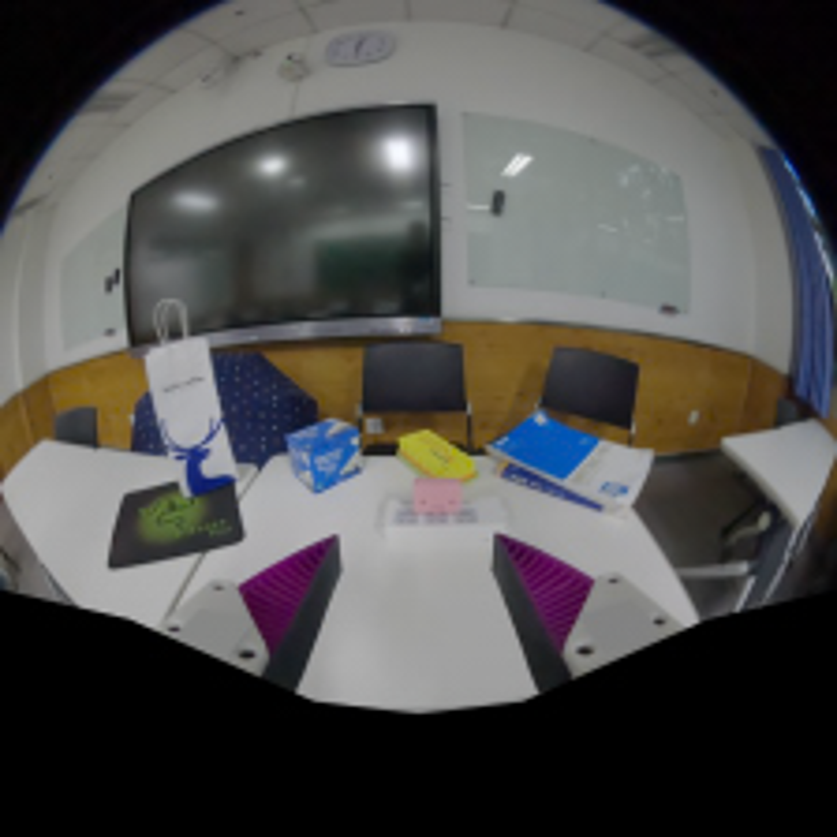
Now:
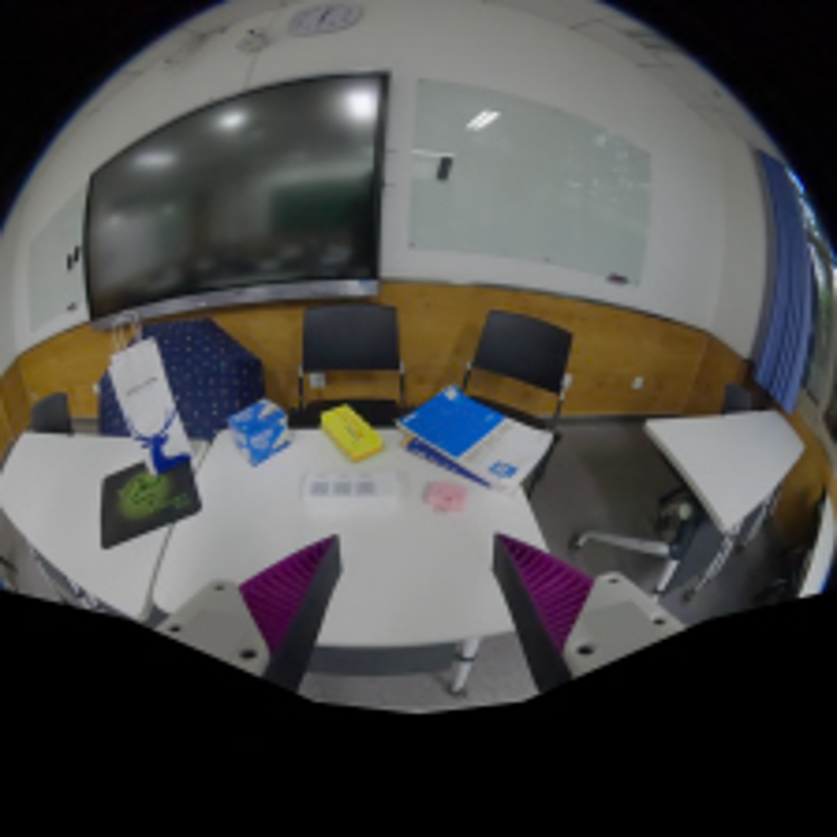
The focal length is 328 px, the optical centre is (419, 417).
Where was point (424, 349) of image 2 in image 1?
[486, 392]
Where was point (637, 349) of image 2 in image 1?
[691, 382]
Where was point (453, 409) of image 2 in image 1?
[544, 434]
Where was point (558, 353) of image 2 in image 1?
[627, 385]
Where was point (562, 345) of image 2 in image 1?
[630, 377]
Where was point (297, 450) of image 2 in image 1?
[369, 478]
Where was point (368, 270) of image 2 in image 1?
[429, 308]
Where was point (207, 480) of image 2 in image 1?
[253, 507]
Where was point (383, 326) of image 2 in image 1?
[447, 364]
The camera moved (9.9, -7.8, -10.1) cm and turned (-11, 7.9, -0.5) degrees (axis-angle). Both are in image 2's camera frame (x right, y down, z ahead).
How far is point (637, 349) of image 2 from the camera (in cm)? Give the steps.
In image 1: (691, 382)
Lens distortion: too large to triangulate
Depth ≈ 193.7 cm
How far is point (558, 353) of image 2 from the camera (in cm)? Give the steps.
In image 1: (627, 385)
Lens distortion: too large to triangulate
Depth ≈ 137.8 cm
